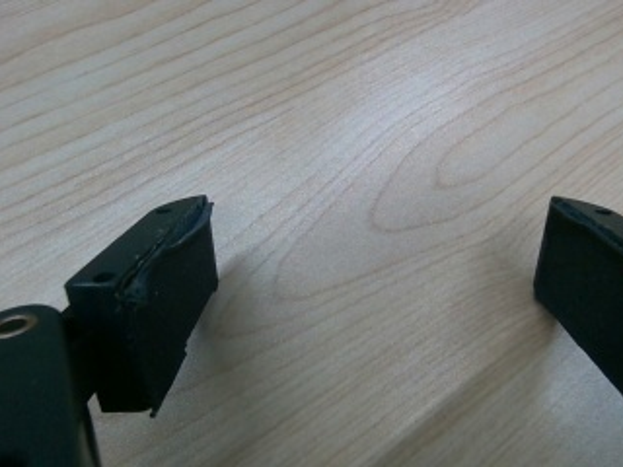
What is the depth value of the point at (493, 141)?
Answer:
117 mm
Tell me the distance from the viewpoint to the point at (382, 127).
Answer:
123 mm
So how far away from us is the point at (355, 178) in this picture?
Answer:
118 mm
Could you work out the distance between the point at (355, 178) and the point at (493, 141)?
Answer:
41 mm
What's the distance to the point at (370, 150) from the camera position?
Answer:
120 mm
